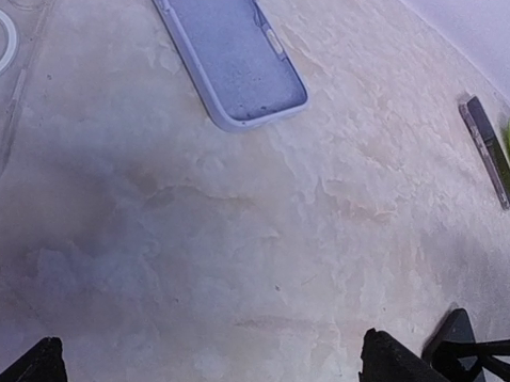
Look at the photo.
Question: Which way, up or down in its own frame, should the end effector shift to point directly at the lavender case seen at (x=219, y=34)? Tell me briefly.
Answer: It's up.

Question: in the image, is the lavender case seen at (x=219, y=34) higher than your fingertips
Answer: Yes.

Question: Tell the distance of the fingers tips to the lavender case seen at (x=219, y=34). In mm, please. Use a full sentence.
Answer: The lavender case seen at (x=219, y=34) lies roughly 194 millimeters from the fingertips.

